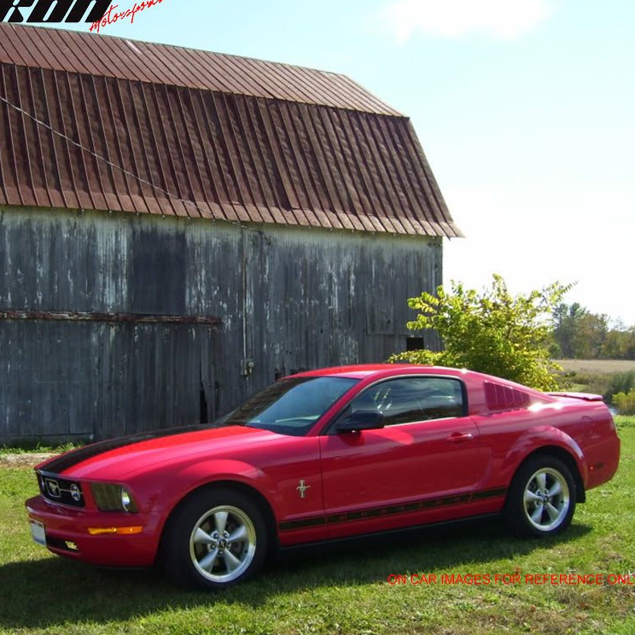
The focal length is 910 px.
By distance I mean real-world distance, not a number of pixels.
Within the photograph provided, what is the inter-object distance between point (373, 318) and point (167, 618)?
14774 mm

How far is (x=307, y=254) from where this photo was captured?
19.2m

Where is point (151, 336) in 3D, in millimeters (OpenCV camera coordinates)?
(-3210, 371, 17667)

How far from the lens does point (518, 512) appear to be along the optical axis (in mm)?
7265

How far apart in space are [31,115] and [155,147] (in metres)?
2.46

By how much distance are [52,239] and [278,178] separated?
16.4 ft

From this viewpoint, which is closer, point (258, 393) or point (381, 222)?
point (258, 393)

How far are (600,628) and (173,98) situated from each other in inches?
639

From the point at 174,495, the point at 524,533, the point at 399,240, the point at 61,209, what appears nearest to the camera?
the point at 174,495

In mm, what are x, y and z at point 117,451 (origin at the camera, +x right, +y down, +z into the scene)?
(-1429, 954, 6527)

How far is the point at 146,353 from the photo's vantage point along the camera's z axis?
694 inches

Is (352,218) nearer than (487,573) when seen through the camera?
No

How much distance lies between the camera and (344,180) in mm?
20095

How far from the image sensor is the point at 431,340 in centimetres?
2063

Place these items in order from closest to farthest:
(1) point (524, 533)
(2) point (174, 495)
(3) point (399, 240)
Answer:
(2) point (174, 495)
(1) point (524, 533)
(3) point (399, 240)

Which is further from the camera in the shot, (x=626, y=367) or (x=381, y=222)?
(x=626, y=367)

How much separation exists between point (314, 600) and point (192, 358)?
12.6 meters

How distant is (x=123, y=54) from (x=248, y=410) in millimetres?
15561

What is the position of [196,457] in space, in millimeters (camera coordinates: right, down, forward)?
(-814, 940, 6164)

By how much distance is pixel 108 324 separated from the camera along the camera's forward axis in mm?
17300

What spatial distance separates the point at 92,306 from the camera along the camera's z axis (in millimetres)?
17124

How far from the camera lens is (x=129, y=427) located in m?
17.4

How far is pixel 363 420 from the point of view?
21.6ft
